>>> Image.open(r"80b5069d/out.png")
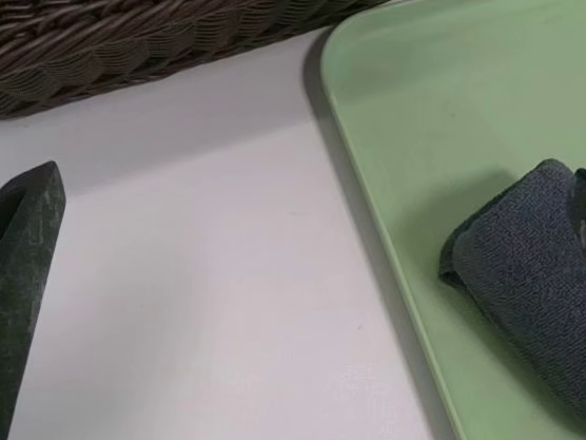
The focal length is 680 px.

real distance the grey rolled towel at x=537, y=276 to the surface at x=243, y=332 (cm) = 12.5
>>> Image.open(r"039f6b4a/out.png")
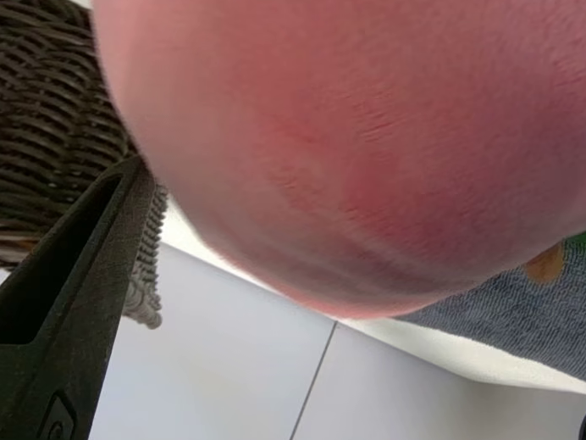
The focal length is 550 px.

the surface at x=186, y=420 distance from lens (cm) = 66.7
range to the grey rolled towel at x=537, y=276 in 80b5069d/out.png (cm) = 26.0
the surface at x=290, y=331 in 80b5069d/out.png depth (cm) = 30.3
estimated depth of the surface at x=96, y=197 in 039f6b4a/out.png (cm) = 10.3
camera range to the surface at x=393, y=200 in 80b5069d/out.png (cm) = 32.2
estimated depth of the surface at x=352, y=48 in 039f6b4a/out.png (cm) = 6.5
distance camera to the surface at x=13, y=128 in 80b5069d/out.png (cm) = 33.2
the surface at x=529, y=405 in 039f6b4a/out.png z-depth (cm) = 76.4
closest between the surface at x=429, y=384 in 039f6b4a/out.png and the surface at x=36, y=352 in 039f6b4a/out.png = surface at x=36, y=352 in 039f6b4a/out.png
